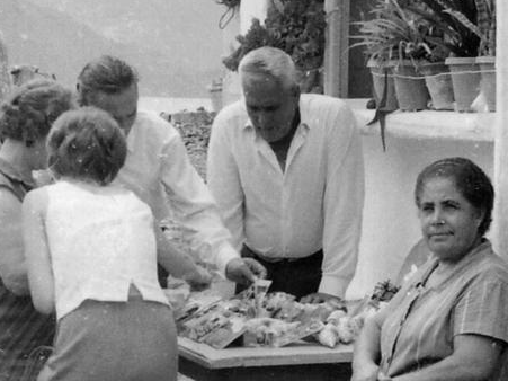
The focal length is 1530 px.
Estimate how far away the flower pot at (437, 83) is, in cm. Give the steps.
Endpoints: (433, 62), (444, 110)
Real size ≈ 24.2 cm
Size in the image = √((444 - 433)² + (110 - 62)²) = 49 px
Depth = focal length · real size / size in the image = 1530 · 24.2 / 49 = 755.6 cm
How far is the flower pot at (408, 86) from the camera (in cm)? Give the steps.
Endpoints: (406, 61), (414, 111)
Real size ≈ 26.0 cm
Size in the image = √((414 - 406)² + (111 - 61)²) = 51 px
Depth = focal length · real size / size in the image = 1530 · 26.0 / 51 = 780.0 cm
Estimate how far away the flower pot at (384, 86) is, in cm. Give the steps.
Endpoints: (386, 61), (389, 112)
Real size ≈ 26.7 cm
Size in the image = √((389 - 386)² + (112 - 61)²) = 51 px
Depth = focal length · real size / size in the image = 1530 · 26.7 / 51 = 801.0 cm
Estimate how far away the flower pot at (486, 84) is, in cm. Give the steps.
Endpoints: (485, 57), (491, 112)
Real size ≈ 25.5 cm
Size in the image = √((491 - 485)² + (112 - 57)²) = 55 px
Depth = focal length · real size / size in the image = 1530 · 25.5 / 55 = 709.4 cm
